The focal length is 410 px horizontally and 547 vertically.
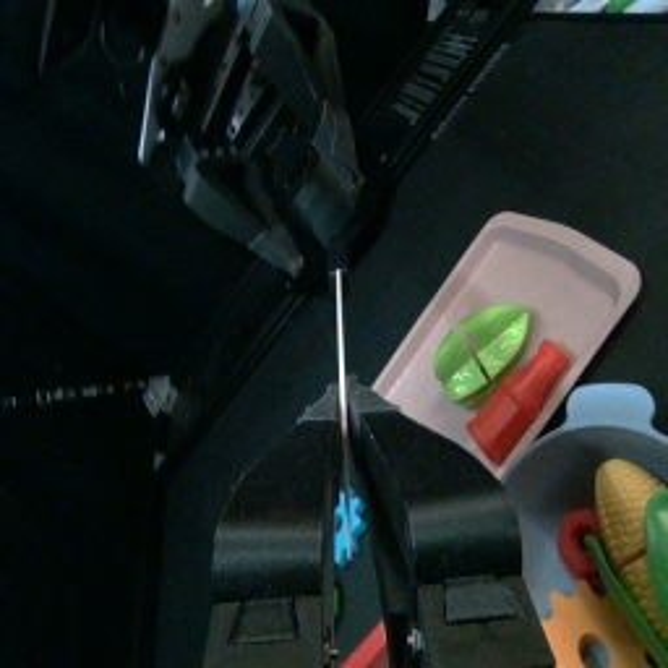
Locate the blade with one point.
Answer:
(343, 366)

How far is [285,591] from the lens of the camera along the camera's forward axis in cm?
7.0

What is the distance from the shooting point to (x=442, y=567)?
0.071m

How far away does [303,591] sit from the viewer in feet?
0.230

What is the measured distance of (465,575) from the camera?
71 millimetres
